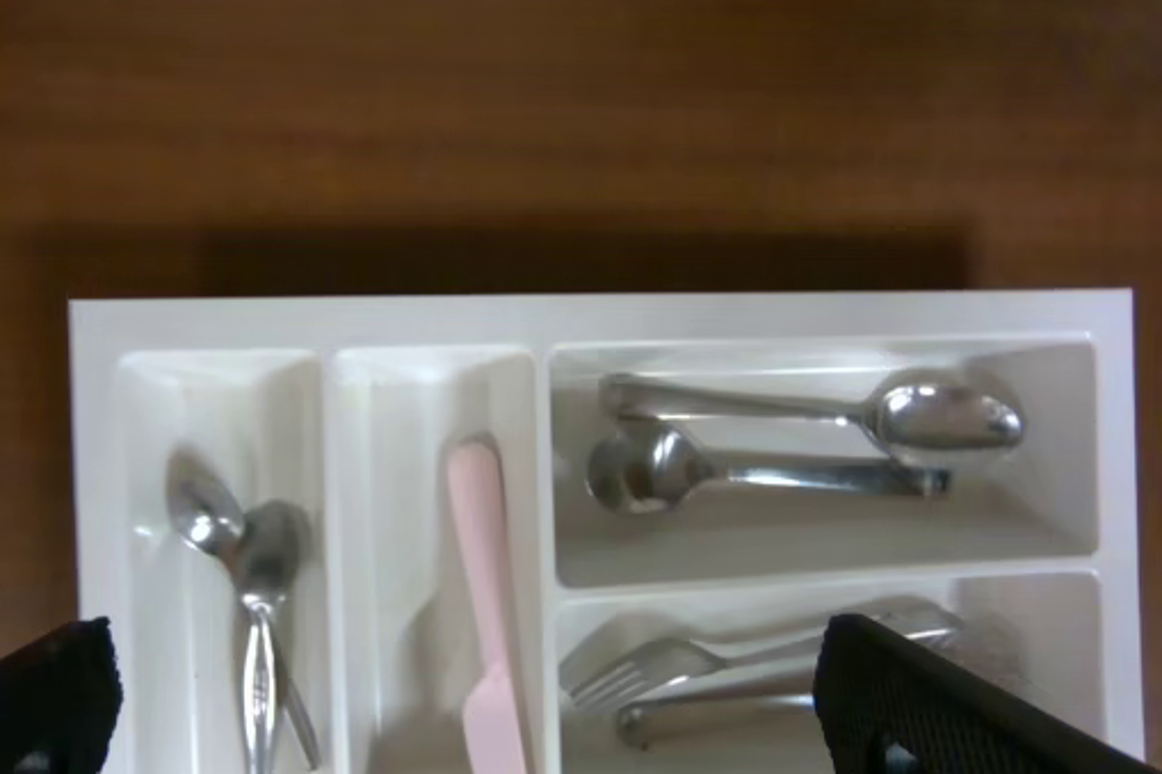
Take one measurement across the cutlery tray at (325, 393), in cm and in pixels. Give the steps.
Physical span ≈ 43.6 cm
Edges: (78, 556), (1135, 545)
Span in pixels = √((1135 − 78)² + (556 − 545)²) = 1057 px
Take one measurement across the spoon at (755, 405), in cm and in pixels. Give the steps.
Physical span ≈ 19.6 cm
Edges: (600, 393), (1023, 428)
Span in pixels = √((1023 − 600)² + (428 − 393)²) = 424 px
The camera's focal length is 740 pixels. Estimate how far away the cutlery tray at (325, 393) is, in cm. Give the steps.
Distance = focal length × physical span / span in pixels = 740 × 43.6 / 1057 = 30.5 cm
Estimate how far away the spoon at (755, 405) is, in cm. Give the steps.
Distance = focal length × physical span / span in pixels = 740 × 19.6 / 424 = 34.2 cm
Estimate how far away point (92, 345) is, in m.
0.28
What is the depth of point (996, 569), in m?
0.32
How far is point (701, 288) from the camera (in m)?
0.35
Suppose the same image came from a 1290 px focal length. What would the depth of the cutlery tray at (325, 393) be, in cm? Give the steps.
Distance = focal length × physical span / span in pixels = 1290 × 43.6 / 1057 = 53.2 cm
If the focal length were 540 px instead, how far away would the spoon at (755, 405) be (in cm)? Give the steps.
Distance = focal length × physical span / span in pixels = 540 × 19.6 / 424 = 25.0 cm
